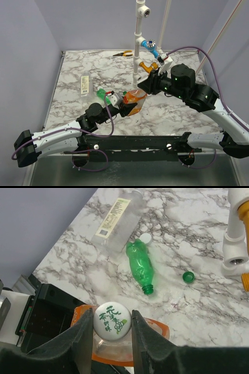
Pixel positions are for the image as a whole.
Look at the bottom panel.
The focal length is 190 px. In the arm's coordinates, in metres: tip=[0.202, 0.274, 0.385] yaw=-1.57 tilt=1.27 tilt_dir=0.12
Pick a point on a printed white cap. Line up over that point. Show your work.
Printed white cap: at (112, 319)
Spot straight below the gripper: (114, 314)
Gap right in the picture ≈ 0.002 m
Gap up in the picture ≈ -0.005 m
Picture right, in the arm's axes = (cos(yaw), sin(yaw)) = (cos(-1.57), sin(-1.57)) = (0.001, -1.000)
Picture up, in the arm's axes = (-sin(yaw), cos(yaw)) = (1.000, 0.001)
Move = gap right * picture right + gap up * picture up = 0.002 * (0.001, -1.000) + (-0.005) * (1.000, 0.001) = (-0.005, -0.002) m
Goal = tip + move = (0.202, 0.274) + (-0.005, -0.002) = (0.197, 0.272) m
Distance to move = sqrt((-0.005)^2 + (-0.002)^2) = 0.005 m
Lined up to begin with (within 0.02 m)? 0.005 < 0.02, so yes
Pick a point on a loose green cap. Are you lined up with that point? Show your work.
Loose green cap: at (189, 276)
Spot straight below the gripper: (114, 314)
Gap right in the picture ≈ 0.054 m
Gap up in the picture ≈ 0.180 m
Picture right, in the arm's axes = (cos(yaw), sin(yaw)) = (cos(-1.57), sin(-1.57)) = (0.001, -1.000)
Picture up, in the arm's axes = (-sin(yaw), cos(yaw)) = (1.000, 0.001)
Move = gap right * picture right + gap up * picture up = 0.054 * (0.001, -1.000) + 0.180 * (1.000, 0.001) = (0.180, -0.054) m
Goal = tip + move = (0.202, 0.274) + (0.180, -0.054) = (0.382, 0.220) m
Distance to move = sqrt(0.180^2 + (-0.054)^2) = 0.188 m
Lined up (within 0.02 m)? 0.188 >= 0.02, so no
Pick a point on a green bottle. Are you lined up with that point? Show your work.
Green bottle: at (139, 266)
Spot straight below the gripper: (114, 314)
Gap right in the picture ≈ -0.066 m (measured parallel to the ground, though from here the point appears right of the landing spot)
Gap up in the picture ≈ 0.213 m
Picture right, in the arm's axes = (cos(yaw), sin(yaw)) = (cos(-1.57), sin(-1.57)) = (0.001, -1.000)
Picture up, in the arm's axes = (-sin(yaw), cos(yaw)) = (1.000, 0.001)
Move = gap right * picture right + gap up * picture up = -0.066 * (0.001, -1.000) + 0.213 * (1.000, 0.001) = (0.213, 0.066) m
Goal = tip + move = (0.202, 0.274) + (0.213, 0.066) = (0.415, 0.340) m
Distance to move = sqrt(0.213^2 + 0.066^2) = 0.223 m
Lined up (within 0.02 m)? 0.223 >= 0.02, so no
